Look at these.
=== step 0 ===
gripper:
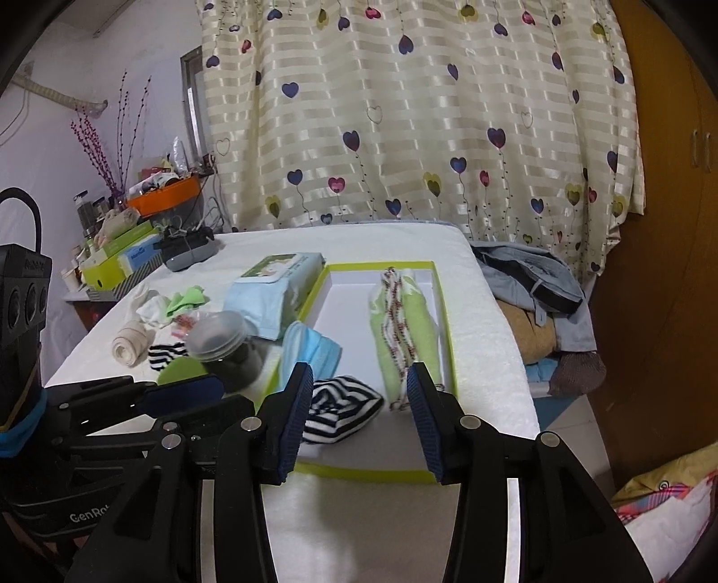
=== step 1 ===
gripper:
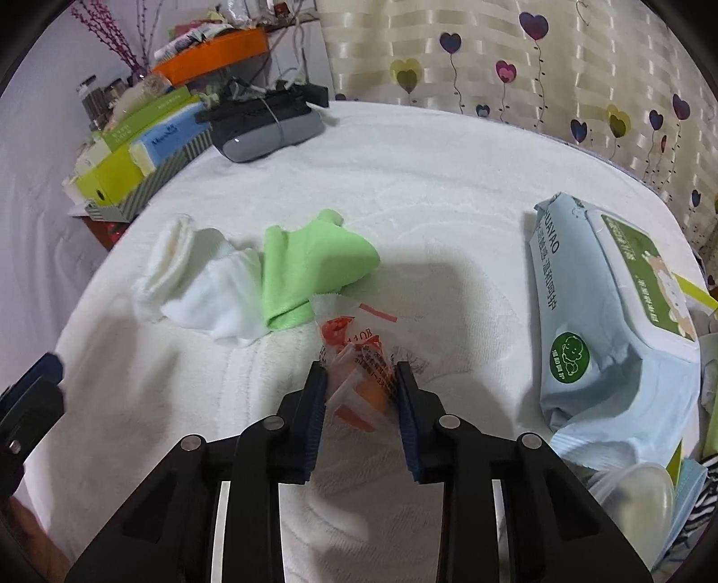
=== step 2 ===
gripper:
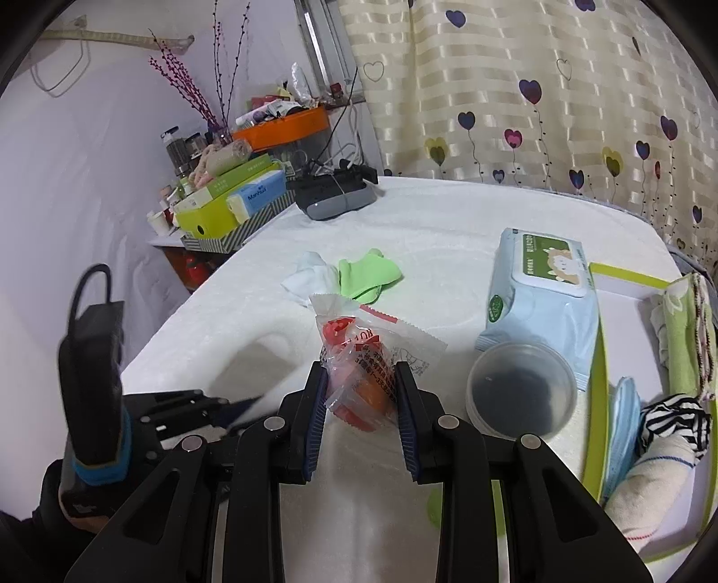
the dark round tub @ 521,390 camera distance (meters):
0.131
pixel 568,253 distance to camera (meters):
0.187
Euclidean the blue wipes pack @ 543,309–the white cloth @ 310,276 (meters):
0.214
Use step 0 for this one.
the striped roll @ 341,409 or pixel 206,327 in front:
striped roll @ 341,409
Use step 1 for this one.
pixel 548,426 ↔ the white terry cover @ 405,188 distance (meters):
0.203
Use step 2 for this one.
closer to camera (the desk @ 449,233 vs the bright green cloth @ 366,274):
bright green cloth
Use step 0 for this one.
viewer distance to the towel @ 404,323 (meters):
0.206
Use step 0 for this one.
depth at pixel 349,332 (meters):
0.312
